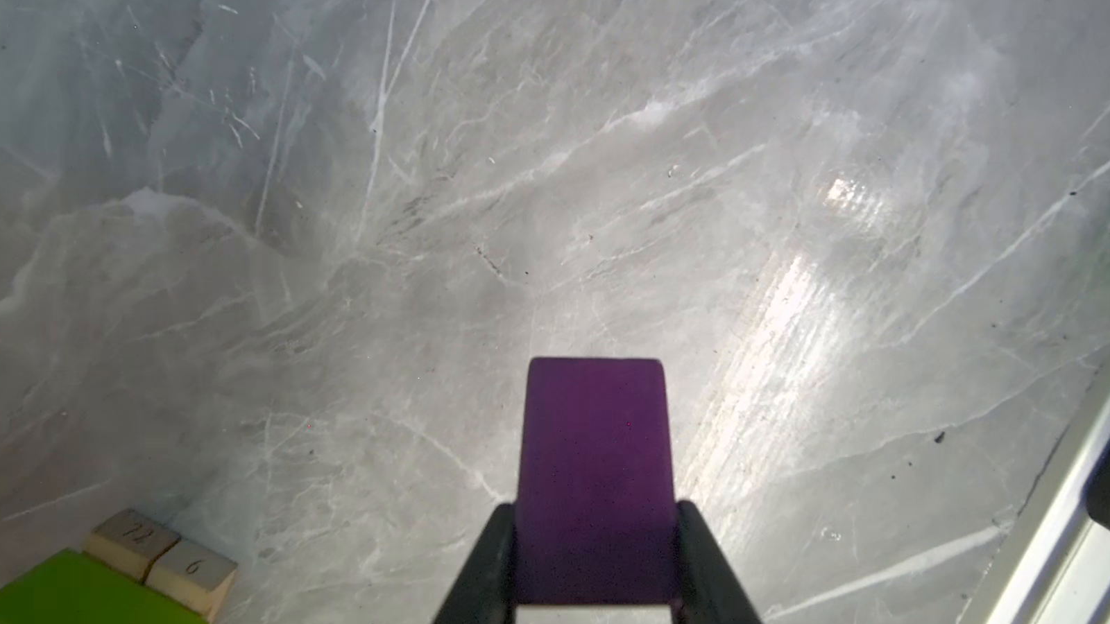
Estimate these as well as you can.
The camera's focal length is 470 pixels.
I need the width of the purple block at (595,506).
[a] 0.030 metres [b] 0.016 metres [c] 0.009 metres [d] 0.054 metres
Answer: a
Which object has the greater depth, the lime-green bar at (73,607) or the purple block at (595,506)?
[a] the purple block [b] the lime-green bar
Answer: b
